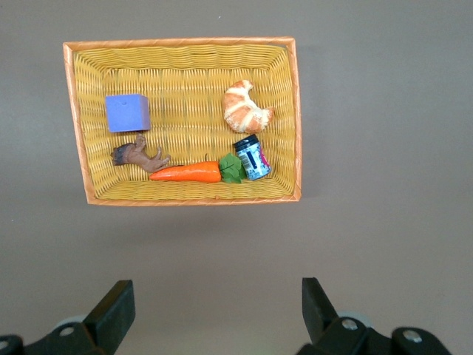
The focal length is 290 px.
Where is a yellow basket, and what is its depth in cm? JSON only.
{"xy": [185, 75], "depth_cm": 54.1}
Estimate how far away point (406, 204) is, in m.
0.581
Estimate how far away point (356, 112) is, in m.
0.554
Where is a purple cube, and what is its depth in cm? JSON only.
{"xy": [127, 110], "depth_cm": 49.5}
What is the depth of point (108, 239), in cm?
59.3
